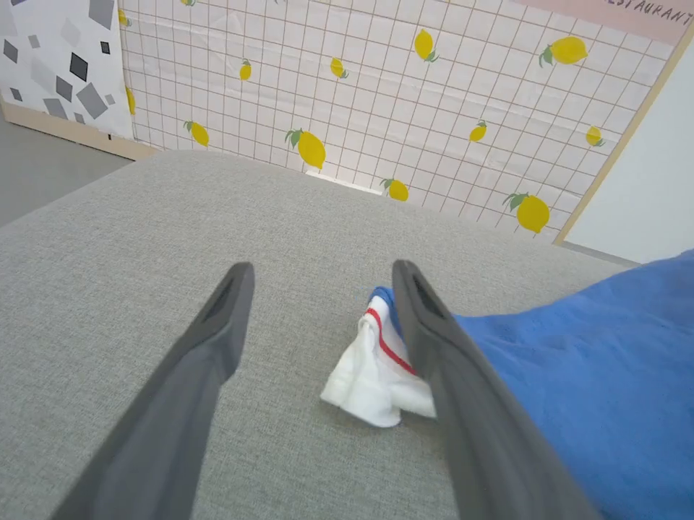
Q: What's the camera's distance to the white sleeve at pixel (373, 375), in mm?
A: Depth: 184 mm.
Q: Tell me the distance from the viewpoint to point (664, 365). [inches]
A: Around 9.5 in.
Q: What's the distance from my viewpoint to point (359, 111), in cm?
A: I'd say 86.1 cm.
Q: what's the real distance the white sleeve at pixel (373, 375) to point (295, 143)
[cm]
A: Somewhere around 85.6 cm.
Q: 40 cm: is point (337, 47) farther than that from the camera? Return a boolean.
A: True
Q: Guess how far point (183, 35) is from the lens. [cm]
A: Its depth is about 82.4 cm.
